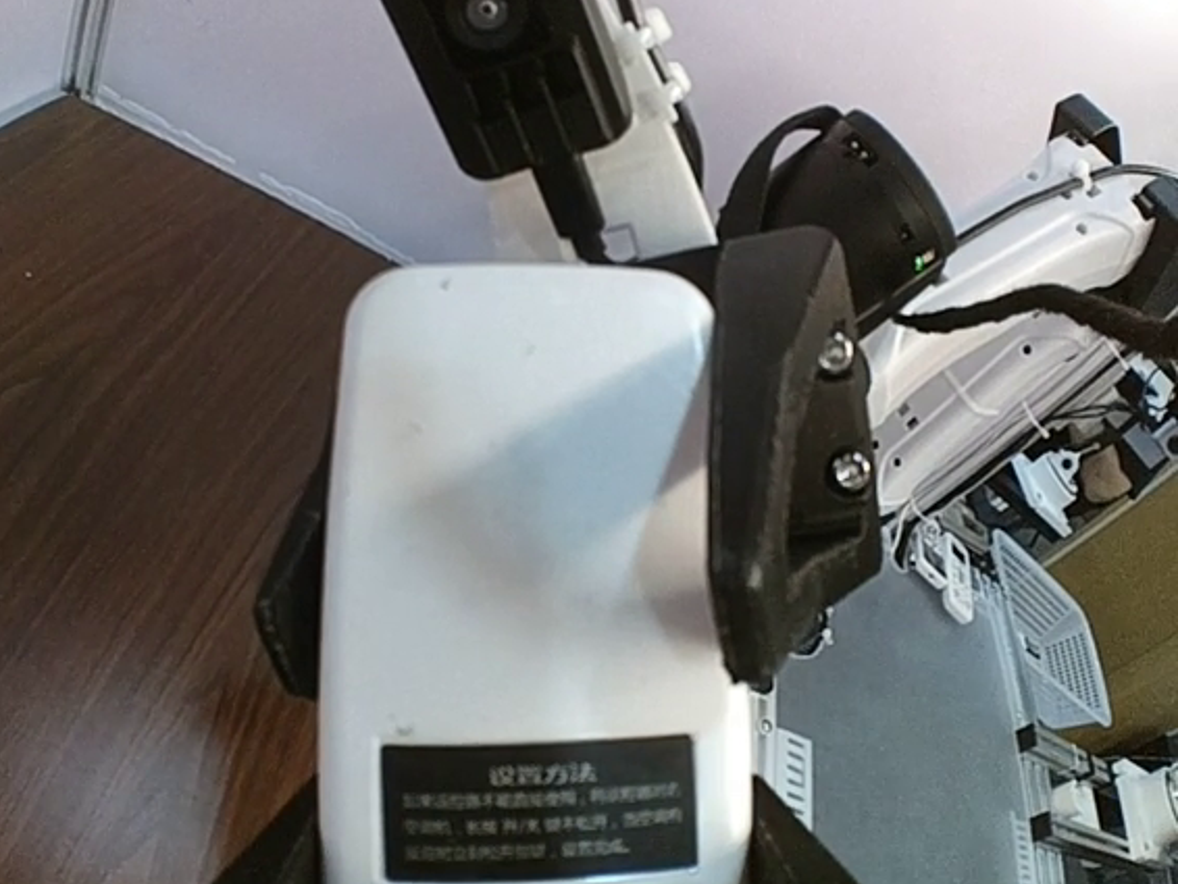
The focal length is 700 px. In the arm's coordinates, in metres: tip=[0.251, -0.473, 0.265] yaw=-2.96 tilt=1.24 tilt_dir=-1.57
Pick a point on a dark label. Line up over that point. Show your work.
Dark label: at (598, 808)
Where the gripper would land: (537, 813)
Gap right in the image ~ -0.005 m (measured parallel to the ground, though from here the point appears right of the landing spot)
Gap up in the image ~ -0.005 m
Image right, in the arm's axes = (cos(yaw), sin(yaw)) = (cos(-2.96), sin(-2.96)) = (-0.984, -0.181)
Image up, in the arm's axes = (-sin(yaw), cos(yaw)) = (0.181, -0.984)
Move = gap right * image right + gap up * image up = -0.005 * (-0.984, -0.181) + (-0.005) * (0.181, -0.984) = (0.004, 0.006) m
New position = tip + move = (0.251, -0.473) + (0.004, 0.006) = (0.255, -0.467) m
Length of the move = sqrt(0.004**2 + 0.006**2) = 0.007 m
Lined up before moving (within 0.02 m)? 0.007 < 0.02, so yes
